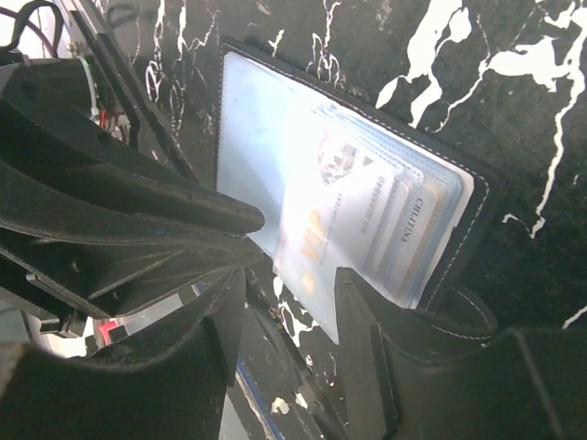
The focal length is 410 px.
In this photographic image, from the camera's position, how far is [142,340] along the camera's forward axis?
3.23 inches

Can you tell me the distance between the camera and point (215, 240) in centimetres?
17.9

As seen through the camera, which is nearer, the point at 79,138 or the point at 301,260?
the point at 79,138

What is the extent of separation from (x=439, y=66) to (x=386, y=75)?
0.02 metres

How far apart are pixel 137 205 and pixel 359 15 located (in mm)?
122

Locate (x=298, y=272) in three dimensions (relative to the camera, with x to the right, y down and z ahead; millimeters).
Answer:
(2, 25, 196)

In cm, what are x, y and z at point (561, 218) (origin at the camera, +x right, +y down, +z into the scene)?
(7.2, 0.0, 10.8)

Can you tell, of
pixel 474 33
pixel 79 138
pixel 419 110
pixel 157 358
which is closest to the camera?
pixel 157 358

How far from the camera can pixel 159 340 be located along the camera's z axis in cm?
8.1

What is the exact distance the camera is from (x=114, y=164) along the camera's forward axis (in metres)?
0.17

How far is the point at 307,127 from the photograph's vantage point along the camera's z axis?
166 mm

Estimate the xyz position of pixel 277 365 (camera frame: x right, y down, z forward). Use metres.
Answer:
(-0.011, 0.100, 0.277)

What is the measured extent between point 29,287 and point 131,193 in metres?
0.06

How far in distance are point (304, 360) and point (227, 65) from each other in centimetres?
18.0

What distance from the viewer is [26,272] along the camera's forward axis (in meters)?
0.17

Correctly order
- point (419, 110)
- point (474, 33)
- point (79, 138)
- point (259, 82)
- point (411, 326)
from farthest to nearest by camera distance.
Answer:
point (259, 82) > point (79, 138) > point (419, 110) > point (474, 33) > point (411, 326)

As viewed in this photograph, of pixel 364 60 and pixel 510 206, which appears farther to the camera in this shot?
pixel 364 60

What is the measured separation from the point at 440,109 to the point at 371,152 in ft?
0.08

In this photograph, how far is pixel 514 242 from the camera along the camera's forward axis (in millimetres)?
120

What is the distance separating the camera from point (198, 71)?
0.25 metres

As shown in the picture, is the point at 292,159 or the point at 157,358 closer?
the point at 157,358

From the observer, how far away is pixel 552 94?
0.10 metres

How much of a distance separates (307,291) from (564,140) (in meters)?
0.12
